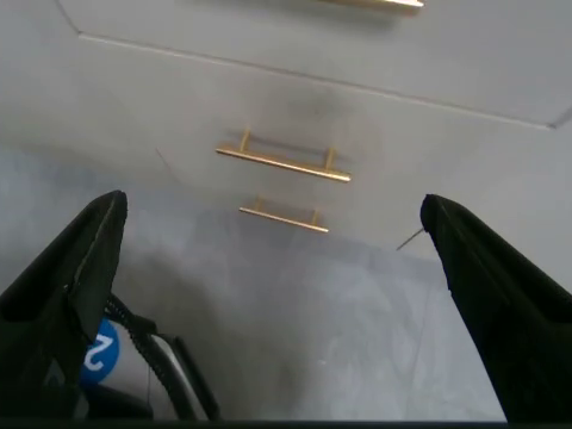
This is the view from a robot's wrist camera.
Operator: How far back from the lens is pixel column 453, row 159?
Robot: Around 34.1 centimeters
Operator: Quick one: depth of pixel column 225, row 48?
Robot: Around 28.5 centimeters
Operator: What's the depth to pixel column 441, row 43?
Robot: Around 22.8 centimeters
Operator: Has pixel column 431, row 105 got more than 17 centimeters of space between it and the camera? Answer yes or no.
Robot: Yes
